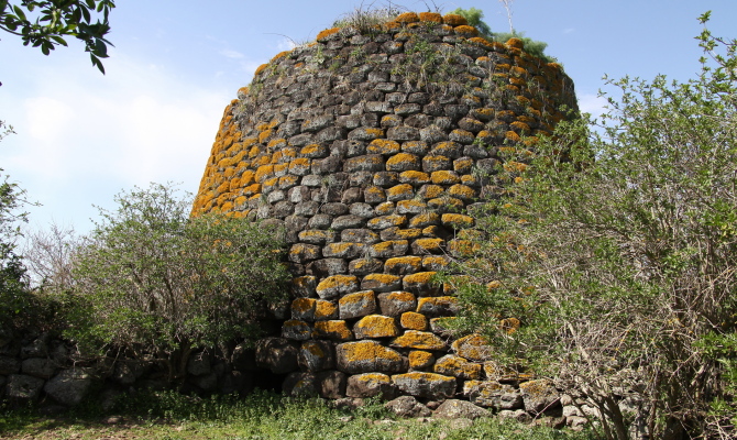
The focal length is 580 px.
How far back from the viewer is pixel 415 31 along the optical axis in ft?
22.5

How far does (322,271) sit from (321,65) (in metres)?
2.63

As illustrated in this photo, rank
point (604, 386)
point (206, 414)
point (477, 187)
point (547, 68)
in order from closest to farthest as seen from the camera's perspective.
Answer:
point (604, 386) → point (206, 414) → point (477, 187) → point (547, 68)

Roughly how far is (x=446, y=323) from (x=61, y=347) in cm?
362

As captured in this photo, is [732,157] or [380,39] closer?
[732,157]

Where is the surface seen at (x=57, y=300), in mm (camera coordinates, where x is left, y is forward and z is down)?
(3069, 5703, 799)

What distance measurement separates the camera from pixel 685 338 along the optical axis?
3457 mm

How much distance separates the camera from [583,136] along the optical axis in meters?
4.72

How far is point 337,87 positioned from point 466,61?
5.07 feet

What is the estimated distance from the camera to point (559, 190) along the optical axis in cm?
427

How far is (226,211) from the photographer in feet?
22.4

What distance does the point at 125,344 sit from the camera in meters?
5.47

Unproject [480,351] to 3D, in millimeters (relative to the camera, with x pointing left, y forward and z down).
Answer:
(-964, 4984, 1135)

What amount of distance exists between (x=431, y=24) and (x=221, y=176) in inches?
126

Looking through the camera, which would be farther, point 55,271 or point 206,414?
point 55,271

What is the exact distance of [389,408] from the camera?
4984 mm

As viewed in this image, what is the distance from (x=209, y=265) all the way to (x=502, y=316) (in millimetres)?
2699

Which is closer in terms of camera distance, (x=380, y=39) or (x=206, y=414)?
(x=206, y=414)

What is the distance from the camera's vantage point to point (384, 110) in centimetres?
637

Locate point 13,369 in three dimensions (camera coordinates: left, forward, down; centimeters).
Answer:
(318, 517, 133)

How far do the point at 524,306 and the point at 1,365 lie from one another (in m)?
4.55

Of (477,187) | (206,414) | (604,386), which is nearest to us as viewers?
(604,386)

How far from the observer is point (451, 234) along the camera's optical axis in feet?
18.9
